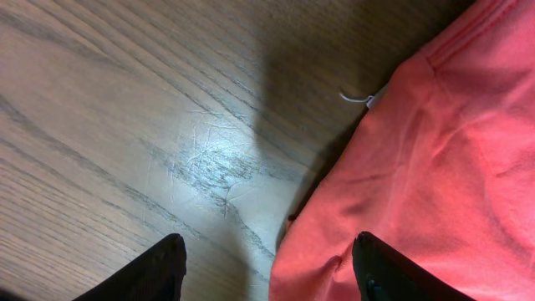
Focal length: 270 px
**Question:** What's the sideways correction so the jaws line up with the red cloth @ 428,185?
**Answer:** 93 millimeters right or so.

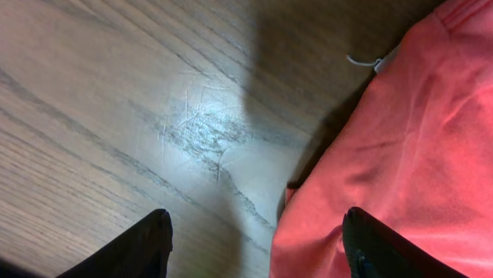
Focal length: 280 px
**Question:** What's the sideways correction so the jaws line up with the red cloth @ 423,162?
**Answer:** 95 millimeters right or so.

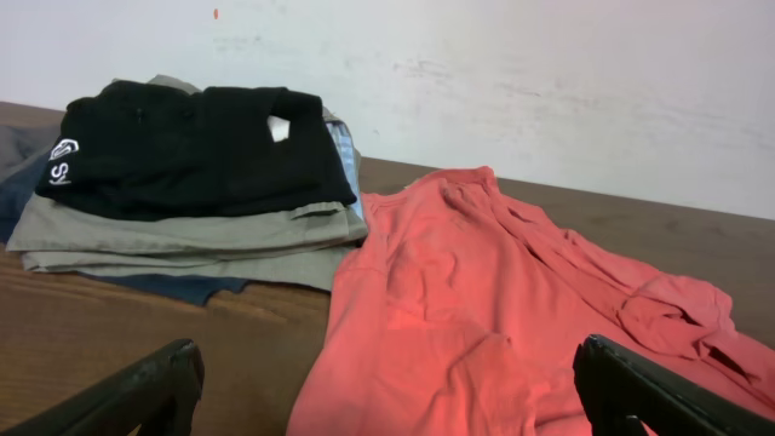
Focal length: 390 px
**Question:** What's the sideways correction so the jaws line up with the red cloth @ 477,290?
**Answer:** 85 millimeters right or so.

